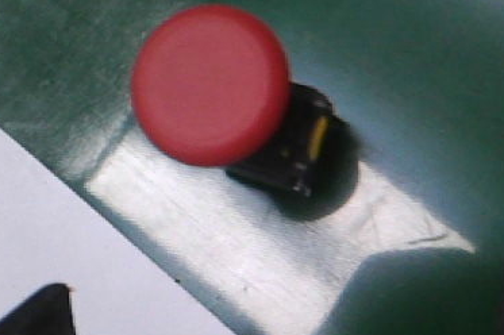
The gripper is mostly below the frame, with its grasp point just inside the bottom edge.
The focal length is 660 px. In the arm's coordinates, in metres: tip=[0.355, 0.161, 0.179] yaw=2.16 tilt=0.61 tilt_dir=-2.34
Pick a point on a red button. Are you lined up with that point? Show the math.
Red button: at (211, 85)
Spot straight below the gripper: (341, 317)
Offset right in the image ≈ -0.012 m
Offset up in the image ≈ 0.041 m
Image right, in the arm's axes = (cos(yaw), sin(yaw)) = (cos(2.16), sin(2.16)) = (-0.556, 0.831)
Image up, in the arm's axes = (-sin(yaw), cos(yaw)) = (-0.831, -0.556)
Move = offset right × image right + offset up × image up = -0.012 × (-0.556, 0.831) + 0.041 × (-0.831, -0.556) = (-0.027, -0.033) m
Target = tip + move = (0.355, 0.161) + (-0.027, -0.033) = (0.328, 0.128) m
Distance to move = √((-0.027)² + (-0.033)²) = 0.043 m
Lined up (within 0.02 m)? 0.043 ≥ 0.02, so no
